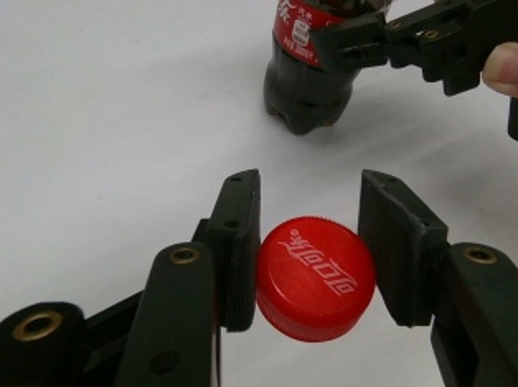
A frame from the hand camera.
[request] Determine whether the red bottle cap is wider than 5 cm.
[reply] no
